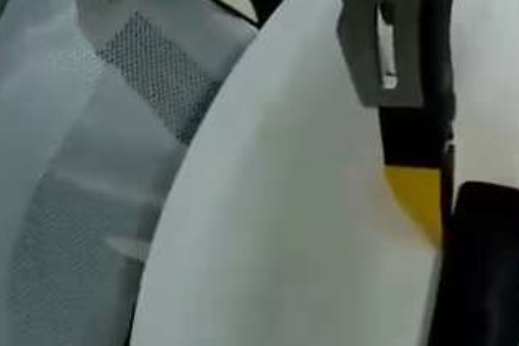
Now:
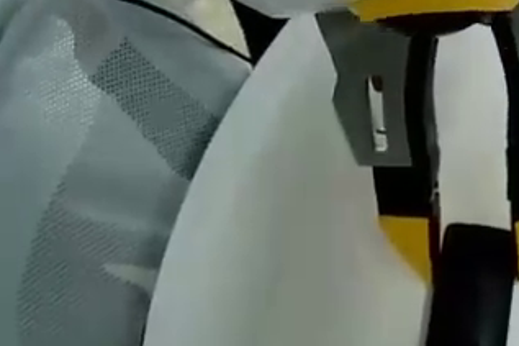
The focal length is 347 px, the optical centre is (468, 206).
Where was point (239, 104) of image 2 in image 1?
[243, 64]
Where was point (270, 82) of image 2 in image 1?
[277, 45]
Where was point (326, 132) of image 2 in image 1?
[333, 93]
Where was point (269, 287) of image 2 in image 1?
[265, 257]
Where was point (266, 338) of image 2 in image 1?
[260, 312]
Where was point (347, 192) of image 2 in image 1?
[354, 156]
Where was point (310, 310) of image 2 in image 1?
[308, 282]
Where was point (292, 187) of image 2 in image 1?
[294, 151]
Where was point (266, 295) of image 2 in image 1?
[262, 266]
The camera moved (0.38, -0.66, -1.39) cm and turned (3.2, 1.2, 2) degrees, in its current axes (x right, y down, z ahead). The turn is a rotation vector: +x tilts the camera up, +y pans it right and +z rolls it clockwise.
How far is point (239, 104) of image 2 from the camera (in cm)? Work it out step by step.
Same point in image 1: (243, 64)
Lens distortion: too large to triangulate
Depth by eye ≈ 21.8 cm
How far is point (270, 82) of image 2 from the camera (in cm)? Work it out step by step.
Same point in image 1: (277, 45)
Lens distortion: too large to triangulate
Depth by eye ≈ 22.6 cm
